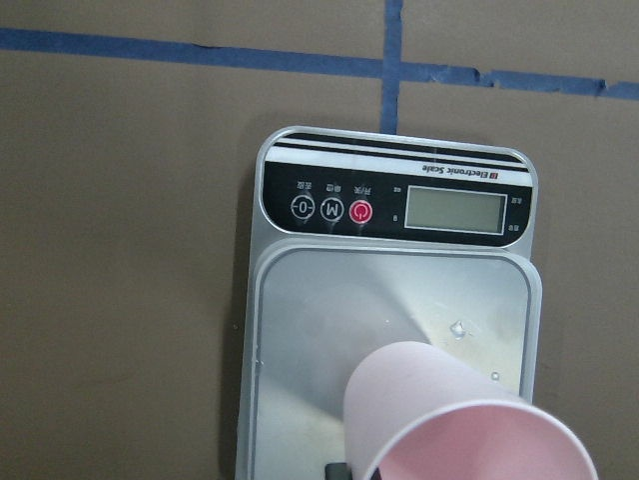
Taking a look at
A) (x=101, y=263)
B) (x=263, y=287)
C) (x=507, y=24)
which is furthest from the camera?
(x=507, y=24)

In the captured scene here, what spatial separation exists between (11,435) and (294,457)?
146 mm

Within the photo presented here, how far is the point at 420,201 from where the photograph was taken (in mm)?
237

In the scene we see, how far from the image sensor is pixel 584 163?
270 mm

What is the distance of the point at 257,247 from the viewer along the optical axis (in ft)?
0.747

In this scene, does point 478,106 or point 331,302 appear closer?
point 331,302

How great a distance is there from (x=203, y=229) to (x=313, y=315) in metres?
0.074

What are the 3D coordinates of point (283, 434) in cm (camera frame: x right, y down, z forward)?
(-1.8, 9.1, 22.2)

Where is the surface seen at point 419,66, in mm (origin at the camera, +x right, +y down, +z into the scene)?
(54, -95, 251)

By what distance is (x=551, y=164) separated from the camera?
267 millimetres

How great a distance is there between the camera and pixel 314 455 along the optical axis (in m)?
0.225

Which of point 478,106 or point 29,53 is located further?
point 478,106

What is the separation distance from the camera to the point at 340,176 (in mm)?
230

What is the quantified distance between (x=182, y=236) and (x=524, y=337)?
18.3 centimetres

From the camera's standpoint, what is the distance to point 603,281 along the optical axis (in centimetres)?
27.9

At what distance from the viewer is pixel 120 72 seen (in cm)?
22.9

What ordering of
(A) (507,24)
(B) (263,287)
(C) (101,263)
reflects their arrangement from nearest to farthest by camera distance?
(B) (263,287) < (C) (101,263) < (A) (507,24)

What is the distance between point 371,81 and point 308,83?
34 millimetres

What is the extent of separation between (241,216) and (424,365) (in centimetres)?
11.9

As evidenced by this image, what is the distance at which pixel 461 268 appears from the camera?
0.228 meters

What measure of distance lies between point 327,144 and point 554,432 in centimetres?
15.5

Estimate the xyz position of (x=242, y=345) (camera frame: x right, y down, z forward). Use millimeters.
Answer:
(-42, 55, 250)

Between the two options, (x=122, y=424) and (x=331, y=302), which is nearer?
(x=331, y=302)
